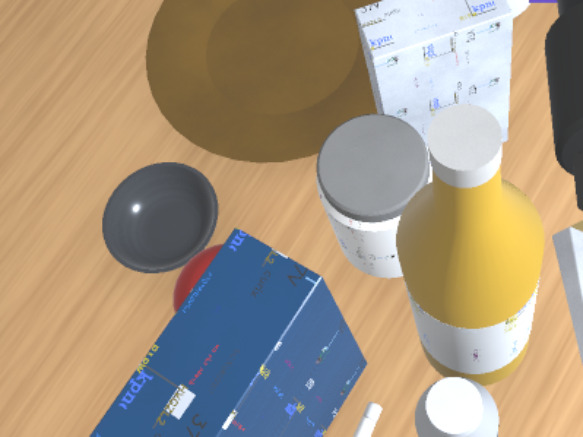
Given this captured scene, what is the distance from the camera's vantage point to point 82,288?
2.302 feet

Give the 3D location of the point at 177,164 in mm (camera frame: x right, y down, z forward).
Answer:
(-87, -41, 693)

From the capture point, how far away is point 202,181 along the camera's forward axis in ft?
2.253

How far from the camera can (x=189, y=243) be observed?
694mm

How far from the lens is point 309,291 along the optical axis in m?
0.458

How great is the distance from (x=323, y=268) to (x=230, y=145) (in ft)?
0.408

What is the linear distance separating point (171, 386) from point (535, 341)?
11.04 inches

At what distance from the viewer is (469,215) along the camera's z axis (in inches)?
15.44

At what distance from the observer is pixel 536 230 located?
0.445 meters

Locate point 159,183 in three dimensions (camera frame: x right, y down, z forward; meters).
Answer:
(-0.101, -0.027, 0.706)

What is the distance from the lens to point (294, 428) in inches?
21.69

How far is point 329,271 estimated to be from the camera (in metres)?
0.667

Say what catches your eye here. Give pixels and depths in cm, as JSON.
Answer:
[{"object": "jar", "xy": [371, 186], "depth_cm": 55.5}, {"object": "bottle", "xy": [471, 252], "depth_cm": 41.7}, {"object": "plate", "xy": [268, 44], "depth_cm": 74.9}]
